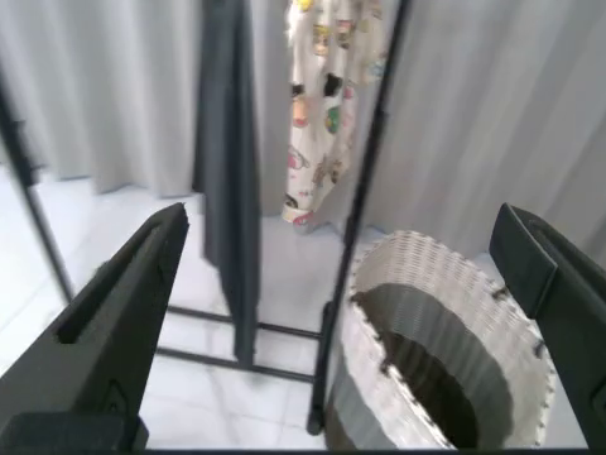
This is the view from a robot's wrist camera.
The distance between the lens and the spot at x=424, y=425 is 58.2 cm.
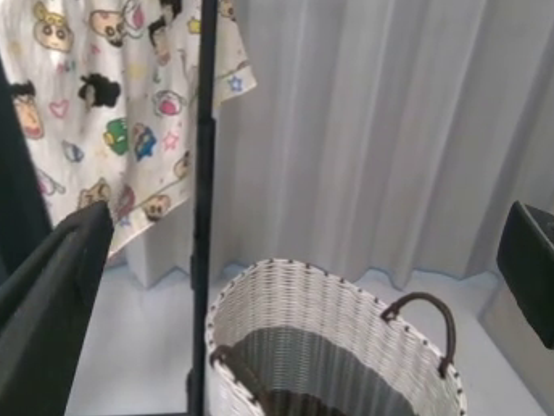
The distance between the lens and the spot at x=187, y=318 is 141.6 cm.
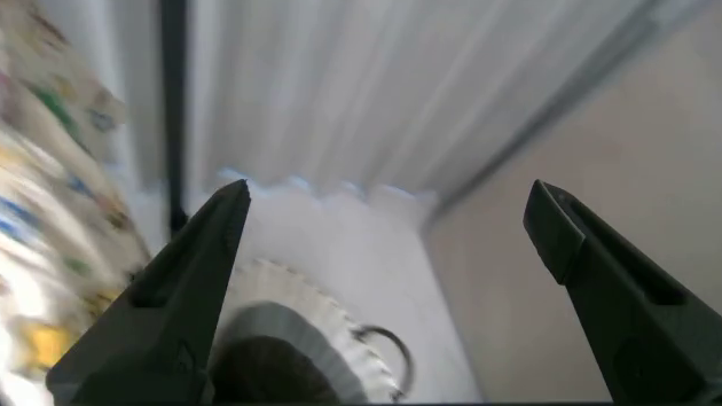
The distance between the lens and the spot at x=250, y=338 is 90.7 cm.
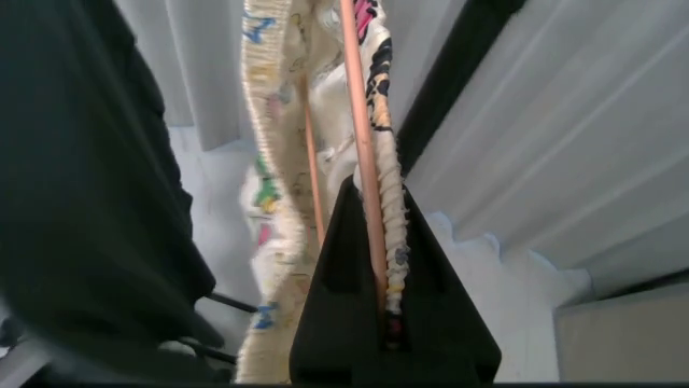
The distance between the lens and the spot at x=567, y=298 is 129.0 cm.
